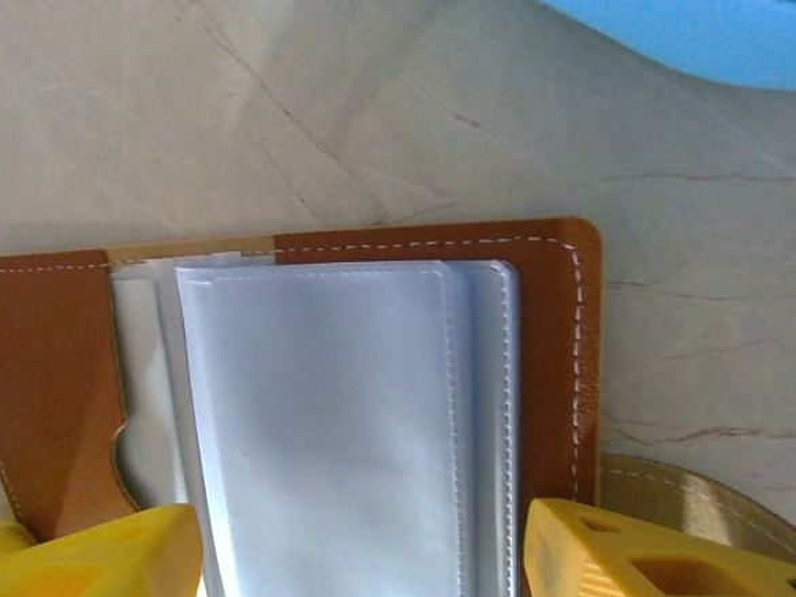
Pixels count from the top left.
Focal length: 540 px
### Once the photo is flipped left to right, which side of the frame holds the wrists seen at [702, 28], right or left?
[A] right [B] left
[B]

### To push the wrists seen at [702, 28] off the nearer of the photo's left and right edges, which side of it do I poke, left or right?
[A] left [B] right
[A]

